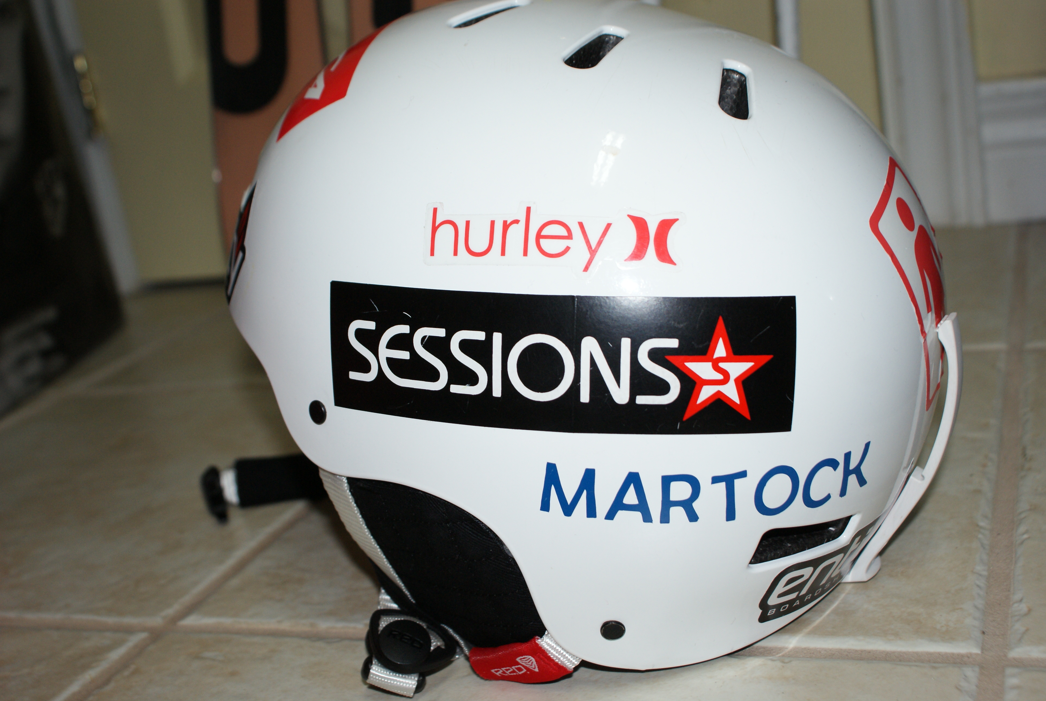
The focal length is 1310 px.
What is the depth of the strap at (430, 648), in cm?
44.7
